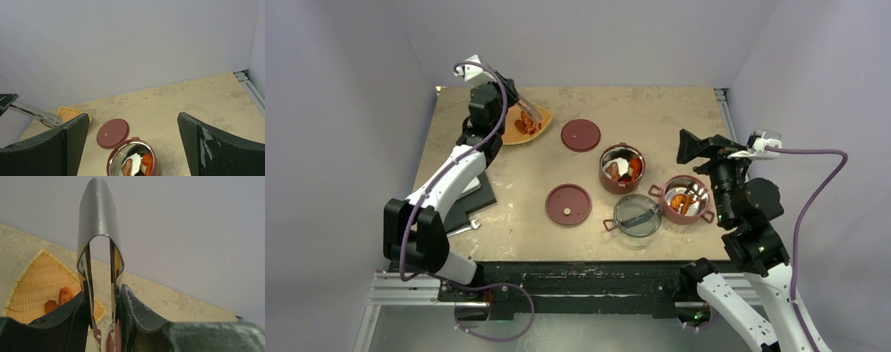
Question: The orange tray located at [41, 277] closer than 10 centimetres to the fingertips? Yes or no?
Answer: no

